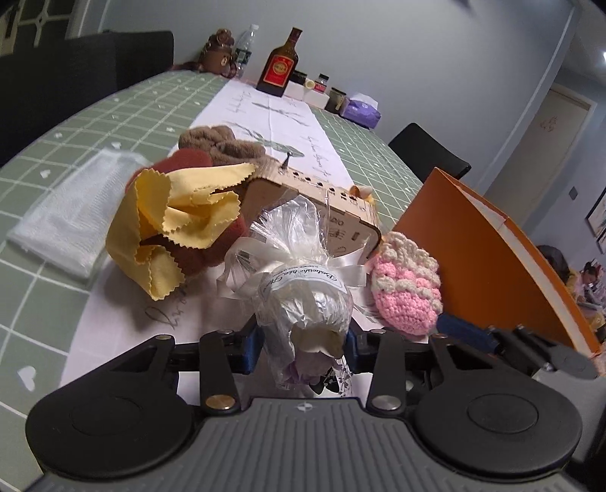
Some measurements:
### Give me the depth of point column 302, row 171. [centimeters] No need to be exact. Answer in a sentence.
The camera is separated from point column 302, row 171 by 42 centimetres.

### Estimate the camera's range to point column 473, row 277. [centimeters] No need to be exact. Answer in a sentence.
Point column 473, row 277 sits 24 centimetres from the camera.

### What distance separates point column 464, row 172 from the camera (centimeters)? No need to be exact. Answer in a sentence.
Measured from the camera, point column 464, row 172 is 67 centimetres away.

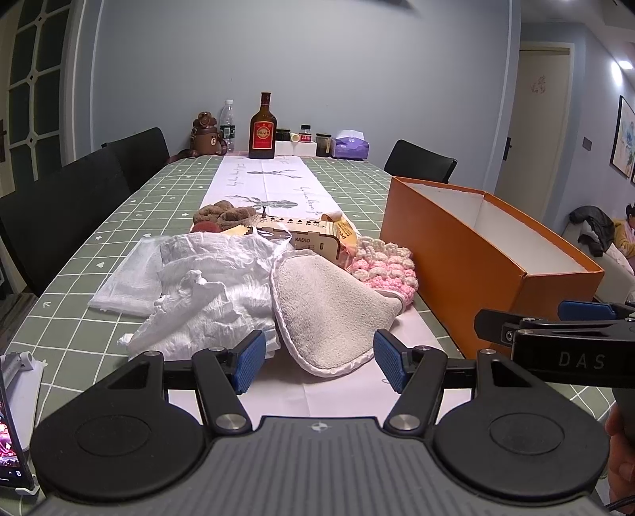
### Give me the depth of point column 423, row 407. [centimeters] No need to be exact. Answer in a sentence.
The camera is separated from point column 423, row 407 by 6 centimetres.

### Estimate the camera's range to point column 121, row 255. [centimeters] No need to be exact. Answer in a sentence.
Point column 121, row 255 sits 36 centimetres from the camera.

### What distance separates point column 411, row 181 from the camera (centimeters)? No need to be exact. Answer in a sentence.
Measured from the camera, point column 411, row 181 is 45 centimetres away.

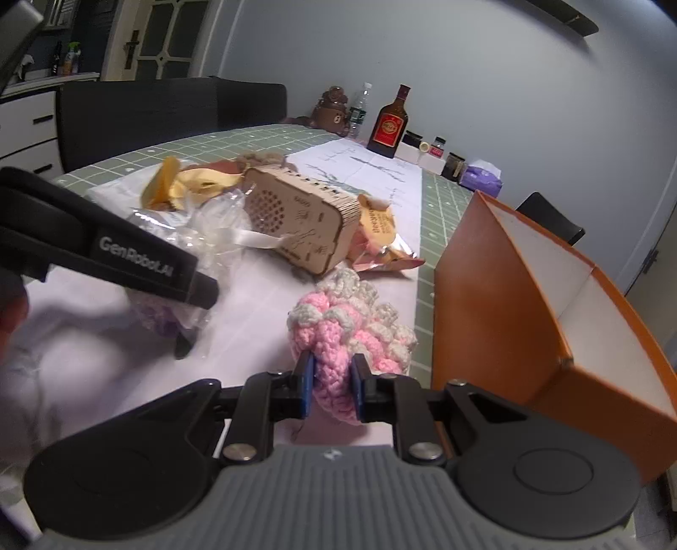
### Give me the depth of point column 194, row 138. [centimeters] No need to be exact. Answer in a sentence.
The camera is separated from point column 194, row 138 by 54 centimetres.

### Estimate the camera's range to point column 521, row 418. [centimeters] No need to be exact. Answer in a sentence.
Point column 521, row 418 sits 7 centimetres from the camera.

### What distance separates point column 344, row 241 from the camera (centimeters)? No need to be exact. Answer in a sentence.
Measured from the camera, point column 344, row 241 is 27 centimetres away.

